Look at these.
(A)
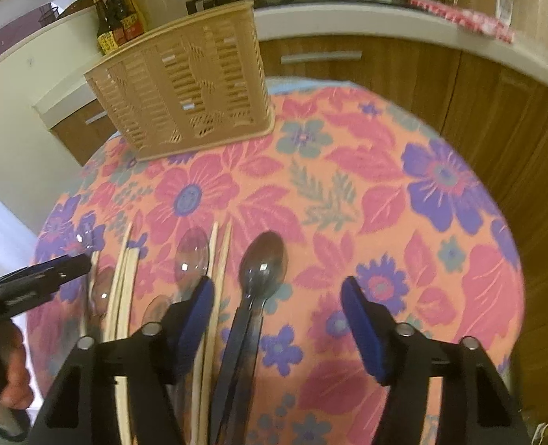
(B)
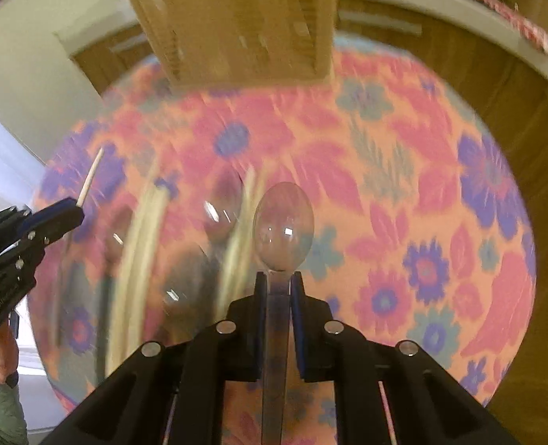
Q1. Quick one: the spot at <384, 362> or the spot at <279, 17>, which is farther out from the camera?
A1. The spot at <279, 17>

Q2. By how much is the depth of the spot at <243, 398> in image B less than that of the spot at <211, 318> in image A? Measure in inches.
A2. 1.4 inches

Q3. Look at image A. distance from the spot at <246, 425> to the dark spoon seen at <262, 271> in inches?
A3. 4.3 inches

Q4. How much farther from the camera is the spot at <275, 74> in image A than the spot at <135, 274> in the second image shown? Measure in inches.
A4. 8.7 inches

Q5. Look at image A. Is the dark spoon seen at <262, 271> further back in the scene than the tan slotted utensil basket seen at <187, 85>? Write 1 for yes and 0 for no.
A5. 0

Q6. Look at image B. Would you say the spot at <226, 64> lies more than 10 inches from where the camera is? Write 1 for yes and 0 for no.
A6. 0

